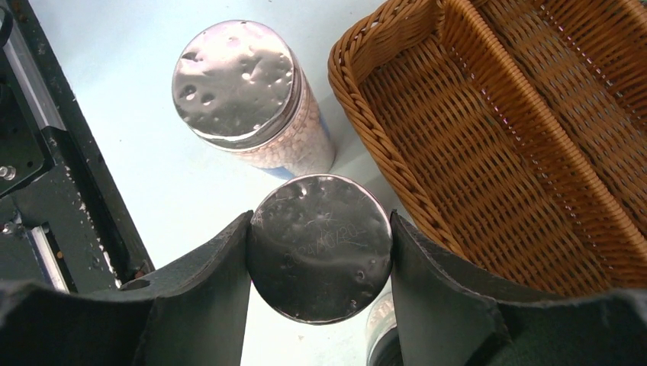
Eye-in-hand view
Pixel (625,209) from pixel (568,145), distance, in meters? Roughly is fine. 0.09 m
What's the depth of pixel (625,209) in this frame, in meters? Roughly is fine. 0.24 m
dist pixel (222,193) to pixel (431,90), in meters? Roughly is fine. 0.20 m
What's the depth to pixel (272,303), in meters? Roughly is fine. 0.12 m
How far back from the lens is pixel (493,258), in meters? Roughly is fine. 0.25 m
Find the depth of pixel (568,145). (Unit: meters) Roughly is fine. 0.20 m
